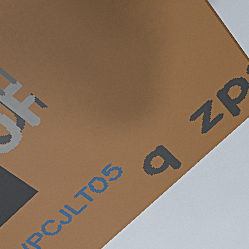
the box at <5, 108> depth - 13.3cm.
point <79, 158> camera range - 15.2cm.
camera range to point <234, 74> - 15.9cm.
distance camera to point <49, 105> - 13.8cm.
